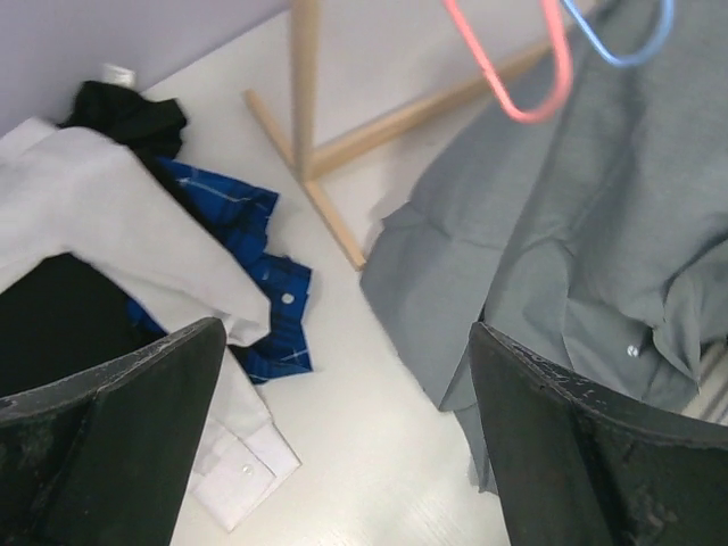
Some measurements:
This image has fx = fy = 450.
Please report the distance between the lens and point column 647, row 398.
Point column 647, row 398 sits about 504 millimetres away.
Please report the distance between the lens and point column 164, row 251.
Point column 164, row 251 sits about 408 millimetres away.
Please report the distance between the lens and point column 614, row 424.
Point column 614, row 424 sits about 71 millimetres away.
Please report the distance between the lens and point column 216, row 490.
Point column 216, row 490 sits about 455 millimetres away.
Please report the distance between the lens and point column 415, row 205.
Point column 415, row 205 sits about 485 millimetres away.
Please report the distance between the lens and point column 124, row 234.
Point column 124, row 234 sits about 388 millimetres away.
